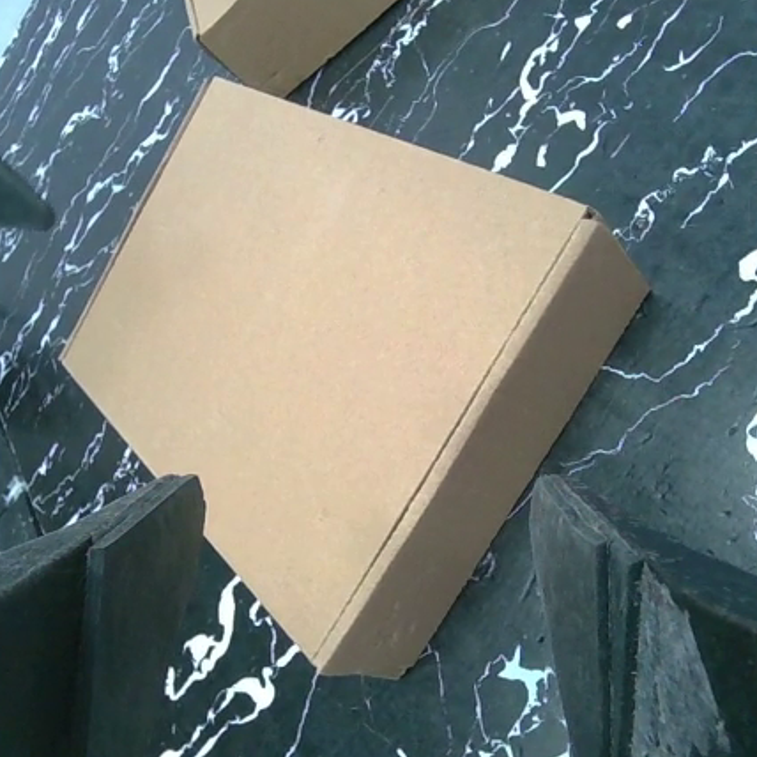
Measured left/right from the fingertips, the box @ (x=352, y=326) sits 8 millimeters to the left.
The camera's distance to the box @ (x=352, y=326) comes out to 269 millimeters.
